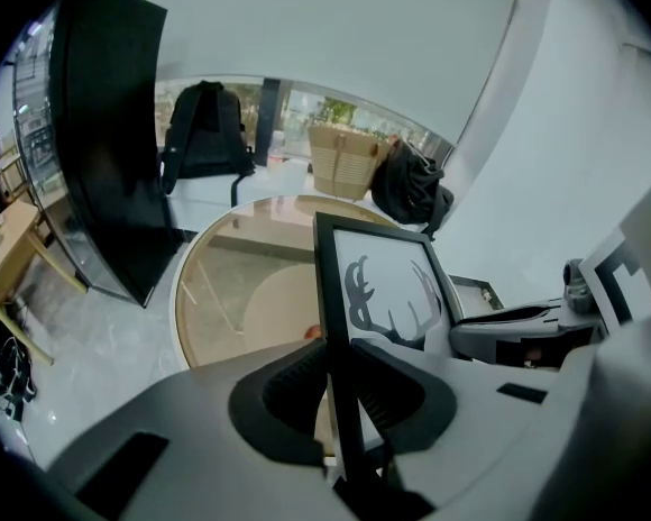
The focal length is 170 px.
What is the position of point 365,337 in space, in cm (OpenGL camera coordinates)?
(3.0, -5.9, -12.1)

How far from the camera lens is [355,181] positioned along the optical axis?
0.635 metres

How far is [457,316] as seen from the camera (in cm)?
14.4

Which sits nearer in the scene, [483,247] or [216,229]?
[216,229]

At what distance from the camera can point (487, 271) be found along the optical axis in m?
1.013

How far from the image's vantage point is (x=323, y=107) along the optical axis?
28.80 inches

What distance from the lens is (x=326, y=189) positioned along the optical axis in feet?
2.149

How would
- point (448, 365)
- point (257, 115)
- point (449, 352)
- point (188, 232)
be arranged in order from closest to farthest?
point (448, 365) < point (449, 352) < point (257, 115) < point (188, 232)

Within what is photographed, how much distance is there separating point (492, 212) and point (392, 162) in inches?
26.13

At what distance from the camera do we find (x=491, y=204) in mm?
613

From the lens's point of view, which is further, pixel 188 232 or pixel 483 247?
pixel 483 247

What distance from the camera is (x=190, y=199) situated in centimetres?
59.0

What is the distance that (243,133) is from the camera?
1.967ft

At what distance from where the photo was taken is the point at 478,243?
31.47 inches

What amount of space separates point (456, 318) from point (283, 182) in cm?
66.1

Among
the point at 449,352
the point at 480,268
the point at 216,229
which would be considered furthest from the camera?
the point at 480,268

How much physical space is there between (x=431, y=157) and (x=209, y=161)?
3.551 ft

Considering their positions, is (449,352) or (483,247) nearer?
(449,352)

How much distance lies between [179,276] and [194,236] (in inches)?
26.75

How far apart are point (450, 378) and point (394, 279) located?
0.101 meters

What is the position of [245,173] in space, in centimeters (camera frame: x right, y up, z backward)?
(-32.4, 34.5, -60.3)

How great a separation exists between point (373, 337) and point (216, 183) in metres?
0.731

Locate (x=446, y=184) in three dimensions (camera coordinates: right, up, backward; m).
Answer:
(0.617, 0.392, -0.707)
